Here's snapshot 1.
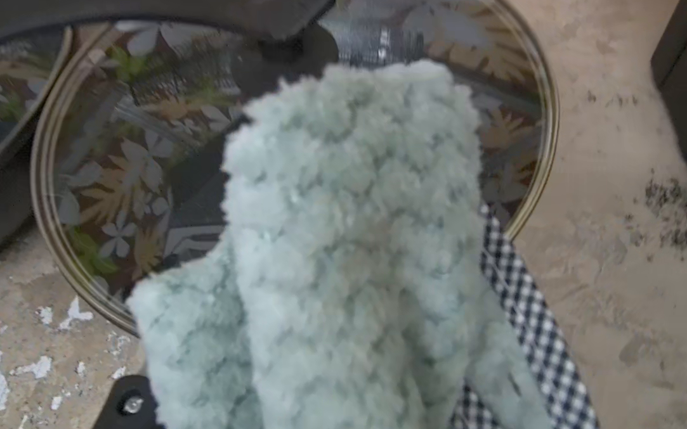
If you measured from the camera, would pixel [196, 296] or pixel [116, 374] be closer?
Pixel [196, 296] is nearer.
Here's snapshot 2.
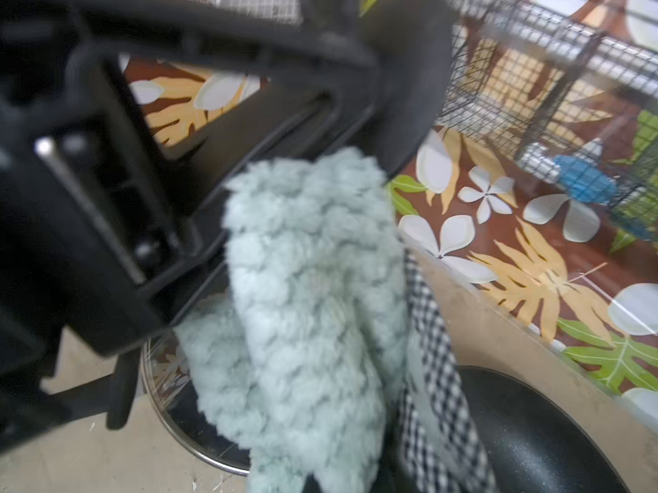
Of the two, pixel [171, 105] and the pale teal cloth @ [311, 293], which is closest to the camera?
The pale teal cloth @ [311, 293].
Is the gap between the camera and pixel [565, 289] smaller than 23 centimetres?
no
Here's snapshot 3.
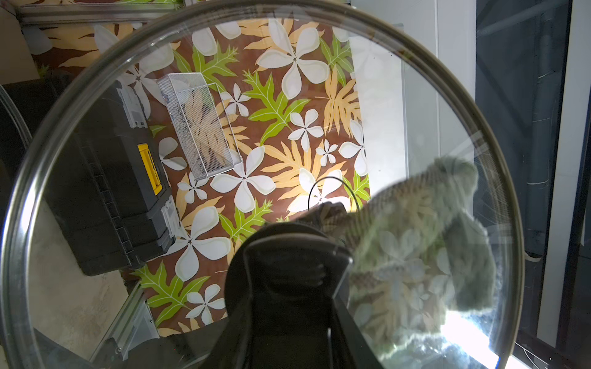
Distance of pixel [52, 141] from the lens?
Maybe 11 centimetres.
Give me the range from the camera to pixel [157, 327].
I'd estimate 71 centimetres.
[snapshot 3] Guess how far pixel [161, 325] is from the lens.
Somewhere near 71 centimetres.
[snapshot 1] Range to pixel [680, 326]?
Maybe 26 centimetres.
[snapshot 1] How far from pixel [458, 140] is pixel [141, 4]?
My estimate is 17 centimetres.
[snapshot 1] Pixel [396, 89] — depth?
It's 7 centimetres away.
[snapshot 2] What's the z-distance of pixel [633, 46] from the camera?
Somewhere near 34 centimetres.
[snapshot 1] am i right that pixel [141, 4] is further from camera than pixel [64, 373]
no
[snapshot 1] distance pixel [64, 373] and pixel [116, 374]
Estimated: 4 centimetres.
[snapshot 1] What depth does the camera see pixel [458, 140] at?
Looks like 8 centimetres.
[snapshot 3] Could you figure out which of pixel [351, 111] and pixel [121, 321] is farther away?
I'd go with pixel [351, 111].
